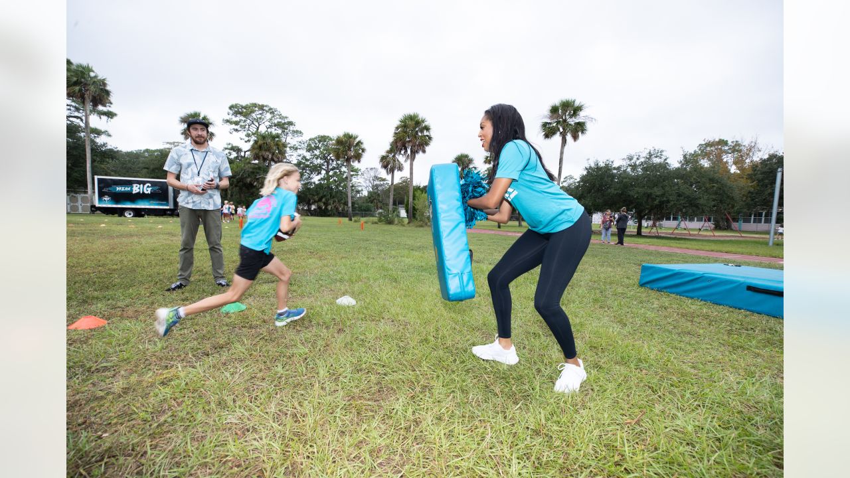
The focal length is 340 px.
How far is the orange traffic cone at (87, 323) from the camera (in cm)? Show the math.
Endpoints: (67, 325), (106, 322)
Real span: about 36.3 cm
Apparent span = sqrt((106 - 67)^2 + (325 - 322)^2) = 39 px
Depth = focal length * real span / apparent span = 340 * 36.3 / 39 = 316.5 cm
